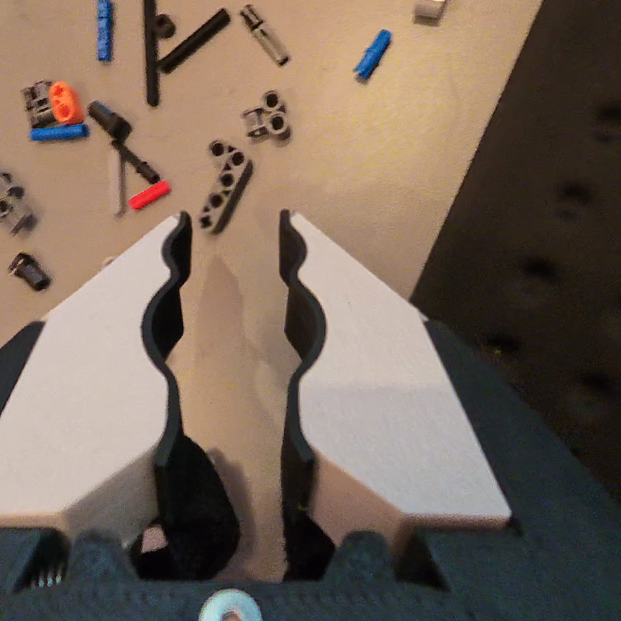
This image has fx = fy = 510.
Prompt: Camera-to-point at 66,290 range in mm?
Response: 187mm.

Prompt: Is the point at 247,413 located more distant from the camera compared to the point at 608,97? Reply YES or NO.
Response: YES.

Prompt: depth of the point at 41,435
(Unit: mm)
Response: 69mm.

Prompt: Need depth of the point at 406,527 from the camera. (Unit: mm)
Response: 67mm.

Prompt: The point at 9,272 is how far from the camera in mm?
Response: 189mm.

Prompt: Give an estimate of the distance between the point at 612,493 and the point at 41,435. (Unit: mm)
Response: 141mm.

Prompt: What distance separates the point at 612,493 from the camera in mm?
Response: 148mm.

